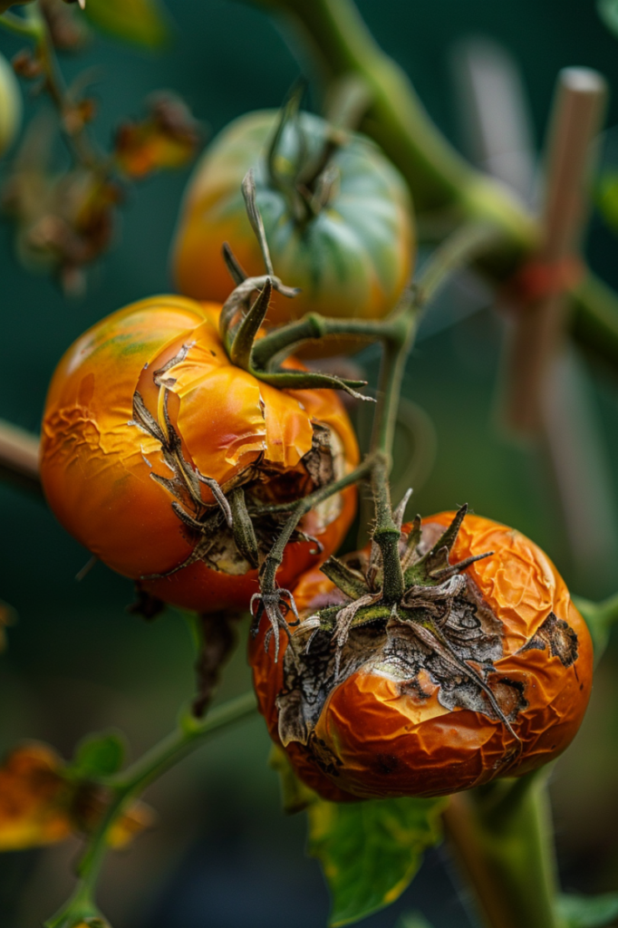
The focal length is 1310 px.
line length the tomato cluster near 264,450 to the tomato stem near 393,381	0.05 m
gripper opening for the rotted tomato near 428,667	0.06 m
breadth of the green unripe tomato near 297,235	0.06 m
distance from camera to the rotted tomato near 428,667	0.25 m
